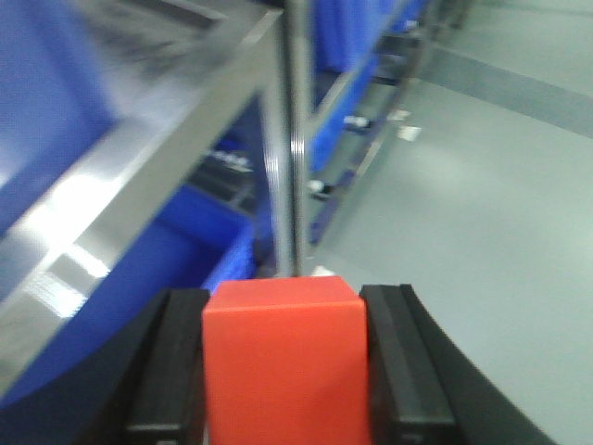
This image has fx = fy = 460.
Which object has the greater depth, the spot at x=90, y=371 or the spot at x=68, y=133?
a: the spot at x=68, y=133
b: the spot at x=90, y=371
Answer:
a
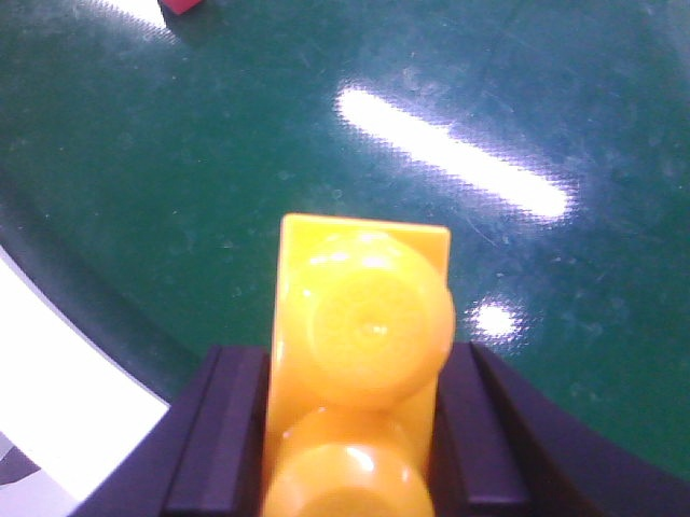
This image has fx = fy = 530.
Which object has the greater depth, the spot at x=54, y=439 or the spot at x=563, y=436?
a: the spot at x=54, y=439
b: the spot at x=563, y=436
Answer:
a
